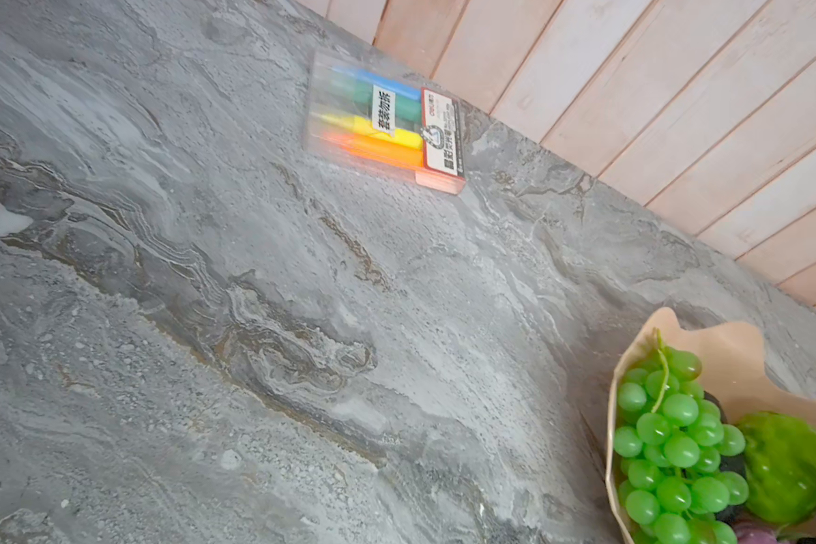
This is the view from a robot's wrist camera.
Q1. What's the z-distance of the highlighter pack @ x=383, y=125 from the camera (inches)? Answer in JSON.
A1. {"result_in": 14.6}

